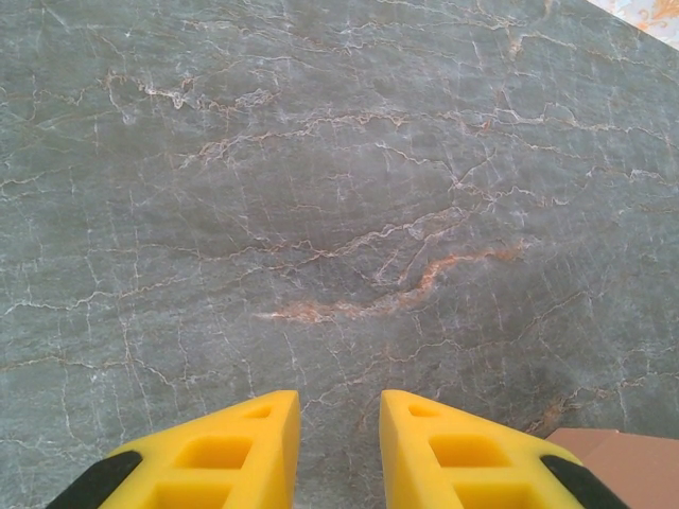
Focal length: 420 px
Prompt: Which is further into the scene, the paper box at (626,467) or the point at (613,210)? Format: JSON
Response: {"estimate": "point at (613,210)"}

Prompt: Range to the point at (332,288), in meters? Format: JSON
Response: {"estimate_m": 0.216}

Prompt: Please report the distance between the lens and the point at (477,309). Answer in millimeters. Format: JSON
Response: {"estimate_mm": 246}

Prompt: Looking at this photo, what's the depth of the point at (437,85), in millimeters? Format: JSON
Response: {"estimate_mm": 274}

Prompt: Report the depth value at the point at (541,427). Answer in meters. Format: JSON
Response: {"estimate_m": 0.244}

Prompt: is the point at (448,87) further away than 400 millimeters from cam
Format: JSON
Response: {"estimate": false}

